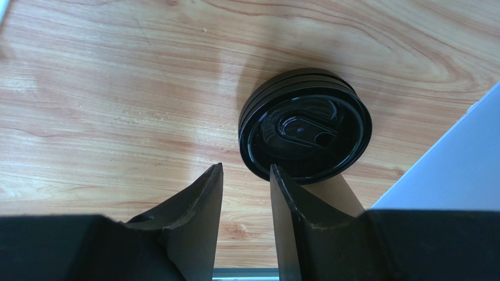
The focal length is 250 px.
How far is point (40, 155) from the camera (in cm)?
20.8
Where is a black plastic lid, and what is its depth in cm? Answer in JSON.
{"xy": [304, 133], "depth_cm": 18.6}
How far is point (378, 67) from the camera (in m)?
0.185
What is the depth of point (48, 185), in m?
0.234
